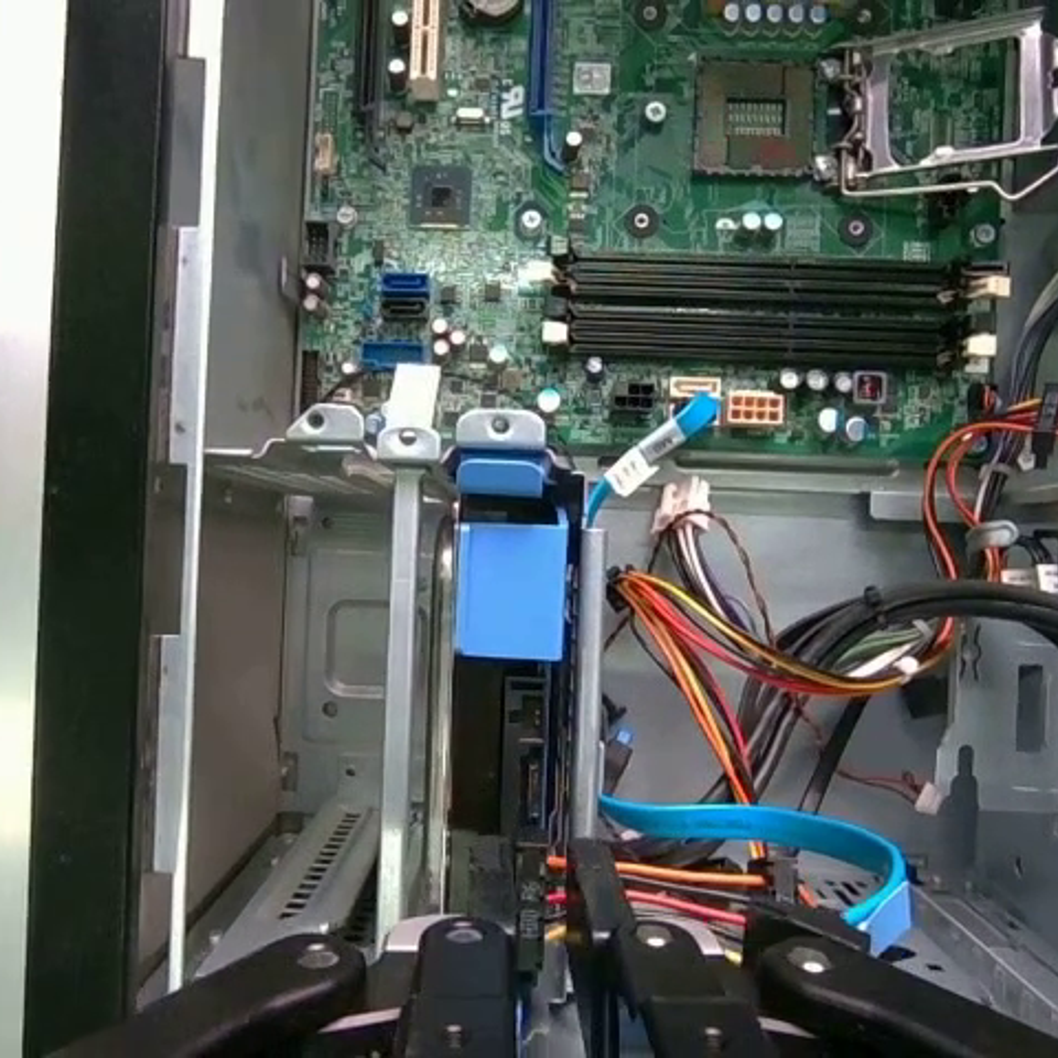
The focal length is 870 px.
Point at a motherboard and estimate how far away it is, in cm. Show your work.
Location: (578, 208)
Edge pixels: (308, 225), (997, 230)
Span in pixels = √((997 - 308)² + (230 - 225)²) = 689 px
Real span ≈ 24.2 cm
Depth = focal length × real span / span in pixels = 870 × 24.2 / 689 = 30.6 cm
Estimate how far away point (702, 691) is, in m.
0.25
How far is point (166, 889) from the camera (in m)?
0.17
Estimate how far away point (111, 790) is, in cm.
15.7
